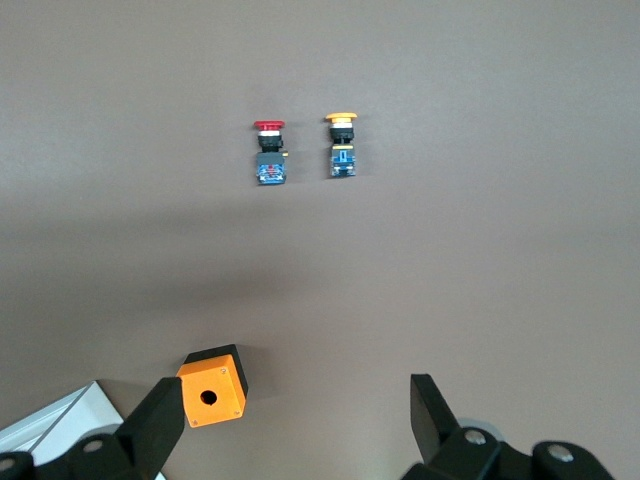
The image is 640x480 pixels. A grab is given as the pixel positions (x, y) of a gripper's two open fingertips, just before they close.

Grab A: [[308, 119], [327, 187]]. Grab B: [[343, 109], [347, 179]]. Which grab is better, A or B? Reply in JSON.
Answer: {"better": "B", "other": "slips"}

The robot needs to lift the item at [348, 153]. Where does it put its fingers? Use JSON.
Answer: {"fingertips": [[323, 145], [360, 145]]}

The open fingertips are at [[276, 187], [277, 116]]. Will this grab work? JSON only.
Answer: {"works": true}

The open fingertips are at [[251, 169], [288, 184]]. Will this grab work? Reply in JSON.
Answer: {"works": true}

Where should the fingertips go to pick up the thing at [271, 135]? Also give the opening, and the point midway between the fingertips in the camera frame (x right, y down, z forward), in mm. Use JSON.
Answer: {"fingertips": [[250, 152], [296, 152]], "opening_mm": 58, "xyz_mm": [-62, -114, 496]}

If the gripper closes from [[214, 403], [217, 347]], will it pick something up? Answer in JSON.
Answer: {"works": false, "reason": "finger_hits_object"}

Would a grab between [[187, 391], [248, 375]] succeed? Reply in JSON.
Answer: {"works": true}

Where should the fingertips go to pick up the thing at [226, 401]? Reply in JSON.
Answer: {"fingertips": [[188, 390], [247, 376]]}

